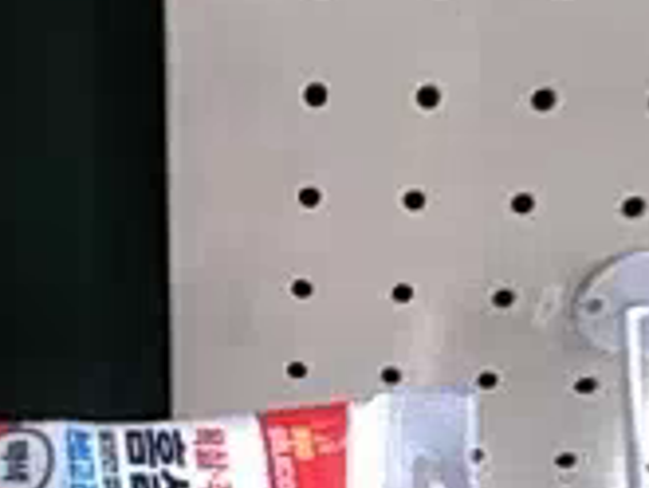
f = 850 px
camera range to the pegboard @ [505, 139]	24 cm
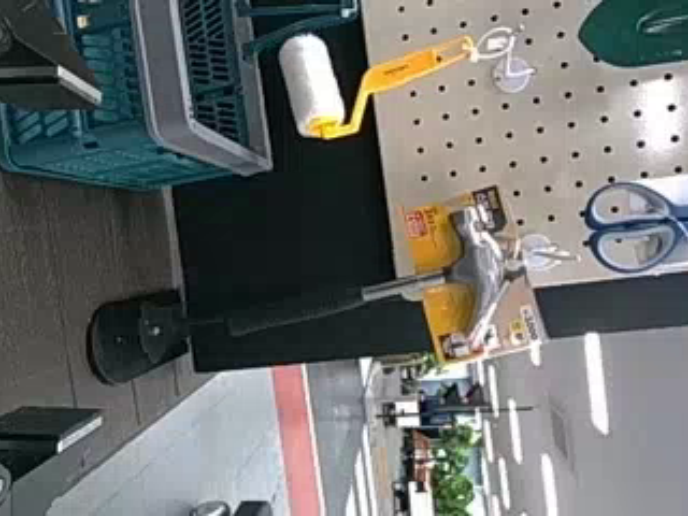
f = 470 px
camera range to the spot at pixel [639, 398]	394 cm
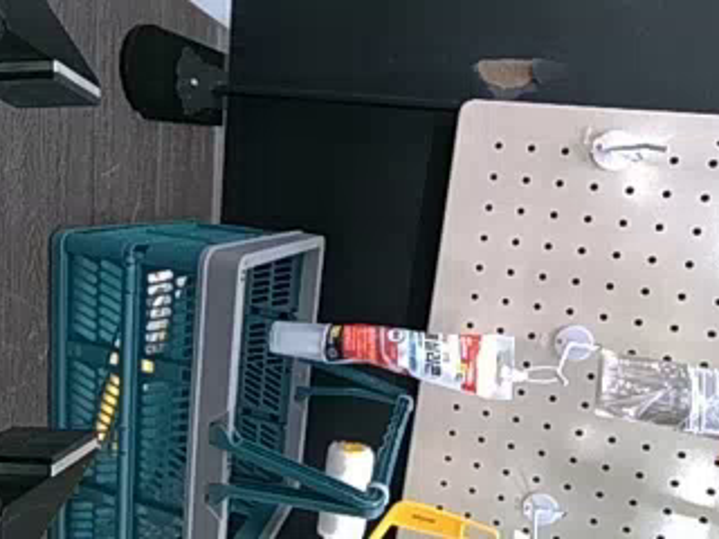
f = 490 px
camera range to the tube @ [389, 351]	41 cm
